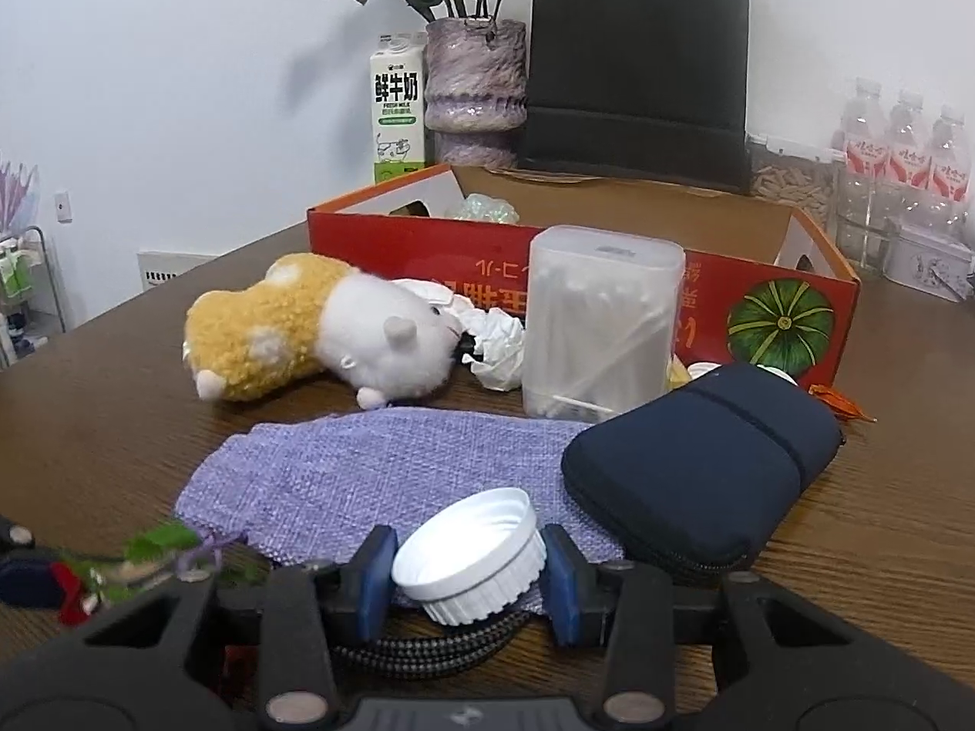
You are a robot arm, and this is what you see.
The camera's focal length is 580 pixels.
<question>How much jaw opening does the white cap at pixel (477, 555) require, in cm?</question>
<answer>3.3</answer>
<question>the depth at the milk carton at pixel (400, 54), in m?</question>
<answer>0.649</answer>
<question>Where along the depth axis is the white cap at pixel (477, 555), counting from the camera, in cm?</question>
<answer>12.1</answer>
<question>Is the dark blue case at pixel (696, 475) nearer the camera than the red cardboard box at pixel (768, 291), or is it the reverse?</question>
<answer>dark blue case</answer>
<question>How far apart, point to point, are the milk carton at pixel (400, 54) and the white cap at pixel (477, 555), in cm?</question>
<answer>72.7</answer>
